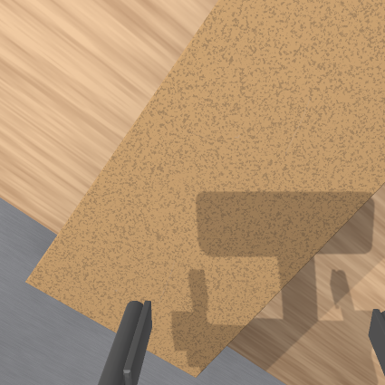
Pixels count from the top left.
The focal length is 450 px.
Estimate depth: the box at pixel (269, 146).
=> 21.6 cm.
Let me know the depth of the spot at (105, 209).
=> 23.6 cm.
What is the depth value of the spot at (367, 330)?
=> 29.0 cm.
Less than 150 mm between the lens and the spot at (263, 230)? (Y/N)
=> N.
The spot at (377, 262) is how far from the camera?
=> 26.9 cm.
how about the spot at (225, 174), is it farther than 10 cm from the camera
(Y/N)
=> Y.
